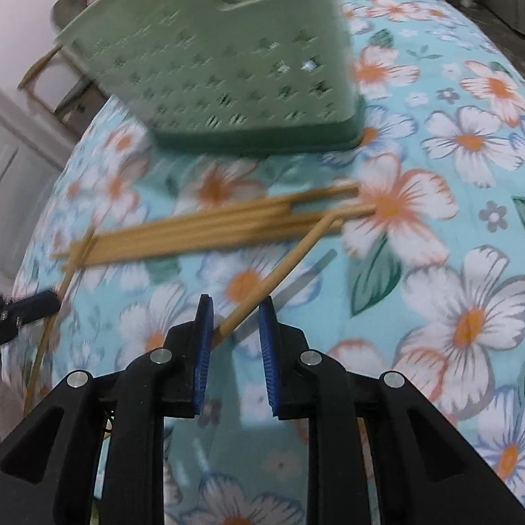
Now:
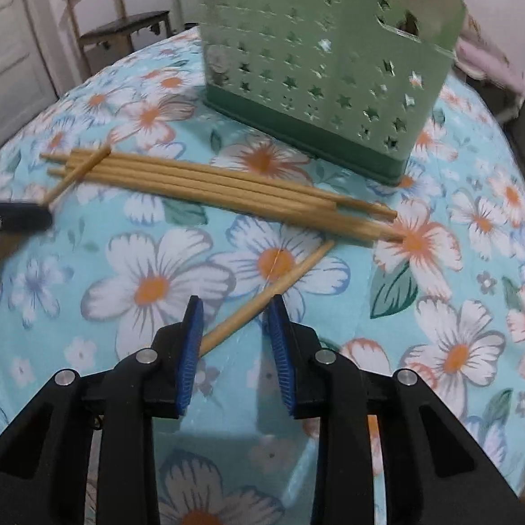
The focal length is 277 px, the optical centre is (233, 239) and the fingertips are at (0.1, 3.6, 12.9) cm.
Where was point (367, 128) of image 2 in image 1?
[292, 107]
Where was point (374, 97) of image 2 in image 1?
[275, 79]
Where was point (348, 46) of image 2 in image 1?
[218, 46]
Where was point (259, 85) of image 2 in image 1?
[182, 117]
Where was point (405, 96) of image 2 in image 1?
[303, 62]
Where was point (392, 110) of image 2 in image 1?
[302, 79]
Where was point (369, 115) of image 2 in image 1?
[285, 95]
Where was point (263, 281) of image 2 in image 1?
[236, 305]
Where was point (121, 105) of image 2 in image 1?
[92, 185]
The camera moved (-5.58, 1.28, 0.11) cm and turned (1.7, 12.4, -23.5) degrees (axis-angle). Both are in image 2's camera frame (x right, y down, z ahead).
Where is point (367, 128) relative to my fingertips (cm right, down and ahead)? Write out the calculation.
Match in image 1: (292, 107)
Lens distortion: too large to triangulate
Estimated depth ≈ 15.0 cm
Right of the camera ≈ 8.5 cm
Down from the camera ≈ -7.0 cm
From the fingertips = (right, down, depth) − fingertips = (8.5, -7.0, 15.0) − (0.1, 3.6, 12.9) = (8.4, -10.6, 2.1) cm
Would closing now pinch that exact spot? no
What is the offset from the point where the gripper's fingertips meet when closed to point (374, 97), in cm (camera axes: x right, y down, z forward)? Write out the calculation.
Match in image 1: (275, 79)
Lens distortion: too large to triangulate
Estimated depth ≈ 13.1 cm
Right of the camera ≈ 8.2 cm
Down from the camera ≈ -8.3 cm
From the fingertips = (right, down, depth) − fingertips = (8.2, -8.3, 13.1) − (0.1, 3.6, 12.9) = (8.1, -11.9, 0.2) cm
Would closing now pinch that exact spot? no
